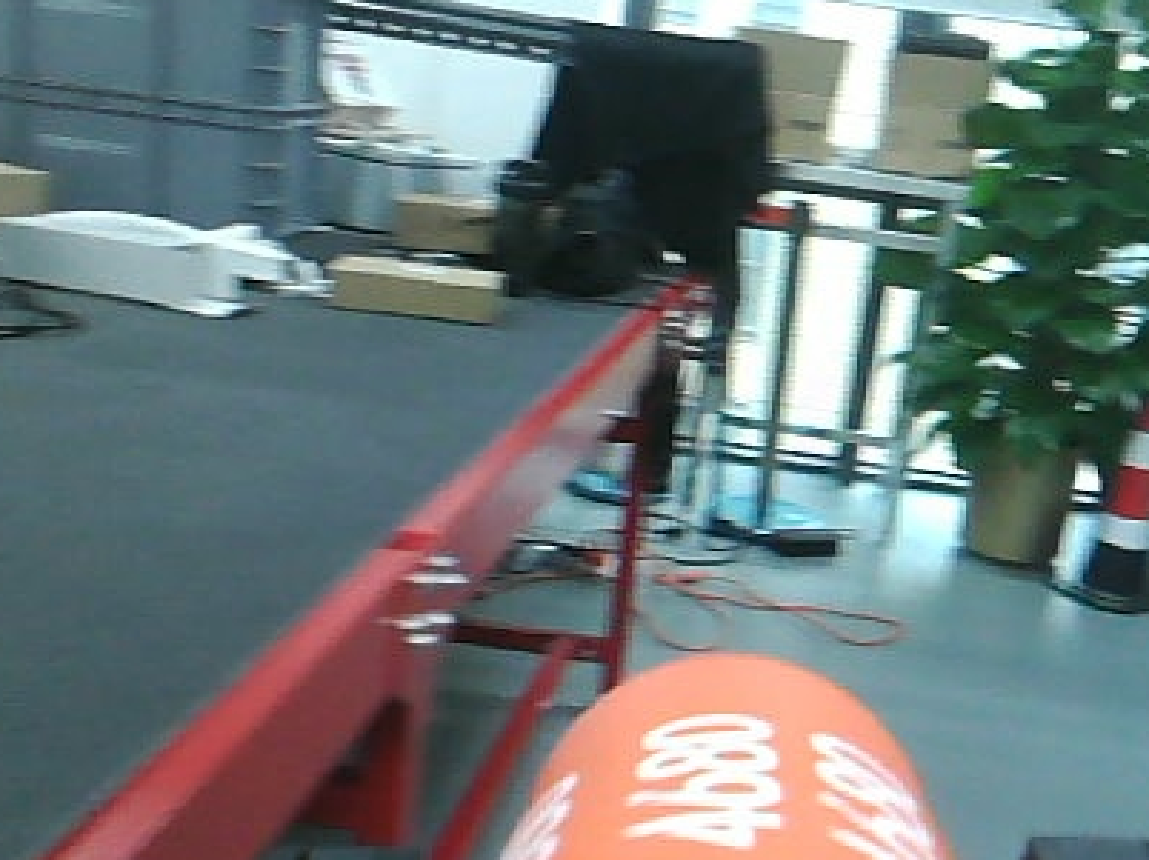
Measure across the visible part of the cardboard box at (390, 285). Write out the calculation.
Physical size ~ 23.1 cm
Edges: (331, 279), (502, 297)
Size in the image = sqrt((502 - 331)**2 + (297 - 279)**2) = 172 px
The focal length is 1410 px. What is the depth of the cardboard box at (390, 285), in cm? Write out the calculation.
Distance = focal length * physical size / size in the image = 1410 * 23.1 / 172 = 189.4 cm
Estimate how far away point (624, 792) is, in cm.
12.6
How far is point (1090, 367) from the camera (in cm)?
308.7
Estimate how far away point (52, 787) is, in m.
0.670
